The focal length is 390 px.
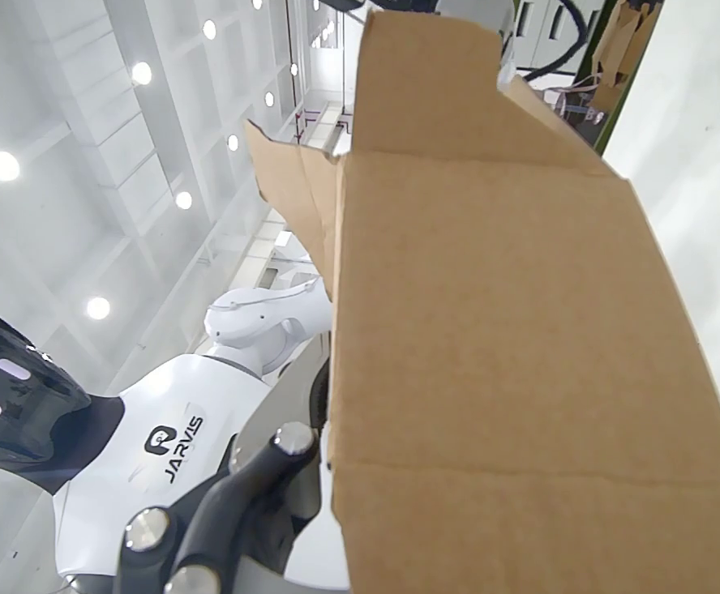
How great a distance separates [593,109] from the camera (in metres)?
0.96

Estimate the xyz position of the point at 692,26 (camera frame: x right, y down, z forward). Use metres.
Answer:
(0.345, -0.283, 0.385)

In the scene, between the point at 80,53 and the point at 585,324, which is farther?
the point at 80,53

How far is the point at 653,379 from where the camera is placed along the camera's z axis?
6.9 centimetres

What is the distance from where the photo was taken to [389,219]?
0.282 ft

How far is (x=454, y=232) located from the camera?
0.09 m

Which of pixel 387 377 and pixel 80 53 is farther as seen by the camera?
pixel 80 53

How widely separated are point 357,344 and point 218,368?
1.524 ft

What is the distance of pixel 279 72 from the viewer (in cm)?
685.4

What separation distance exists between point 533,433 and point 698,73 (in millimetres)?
506

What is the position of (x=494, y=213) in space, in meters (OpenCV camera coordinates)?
(0.030, -0.019, 0.090)

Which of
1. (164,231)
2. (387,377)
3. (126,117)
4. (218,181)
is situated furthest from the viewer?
(218,181)

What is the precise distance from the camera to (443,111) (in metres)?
0.10

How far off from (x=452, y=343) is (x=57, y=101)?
17.444 ft

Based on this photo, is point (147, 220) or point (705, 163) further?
point (147, 220)

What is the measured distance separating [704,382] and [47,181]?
16.880 ft

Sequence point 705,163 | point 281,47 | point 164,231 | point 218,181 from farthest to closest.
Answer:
point 281,47
point 218,181
point 164,231
point 705,163

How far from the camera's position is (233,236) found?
6.22 meters

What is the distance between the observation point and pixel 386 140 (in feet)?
0.32

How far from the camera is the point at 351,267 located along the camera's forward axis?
78 millimetres

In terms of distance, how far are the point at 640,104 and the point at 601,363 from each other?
1.855ft

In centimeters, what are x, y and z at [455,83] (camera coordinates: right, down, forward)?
(2.2, -5.1, 9.4)

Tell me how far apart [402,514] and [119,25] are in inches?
231.59
